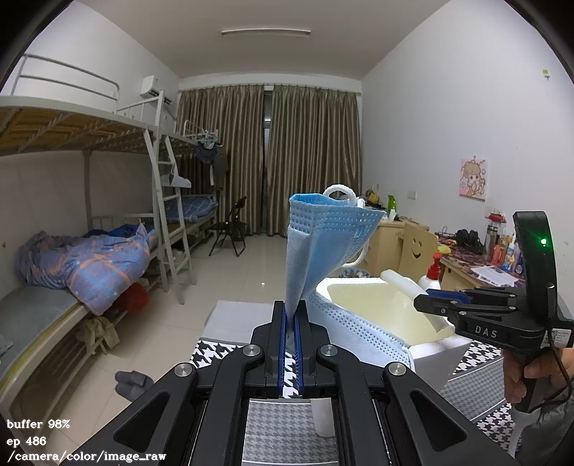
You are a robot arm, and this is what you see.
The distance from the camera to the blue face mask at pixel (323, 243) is 0.1 meters.
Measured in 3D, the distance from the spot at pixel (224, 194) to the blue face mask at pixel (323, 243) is 3.8 meters.
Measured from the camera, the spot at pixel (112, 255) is 1.0 meters away.
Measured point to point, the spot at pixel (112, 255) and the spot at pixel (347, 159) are 3.6 meters apart.
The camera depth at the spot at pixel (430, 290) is 0.2 meters.
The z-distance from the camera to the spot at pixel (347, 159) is 3.5 meters.
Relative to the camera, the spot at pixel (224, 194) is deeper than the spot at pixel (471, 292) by 3.4 meters.
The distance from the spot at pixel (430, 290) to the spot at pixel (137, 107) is 3.4 meters.
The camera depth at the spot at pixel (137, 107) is 2.0 meters.
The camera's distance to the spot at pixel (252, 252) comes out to 3.0 meters.
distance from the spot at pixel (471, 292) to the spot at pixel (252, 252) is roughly 2.9 meters
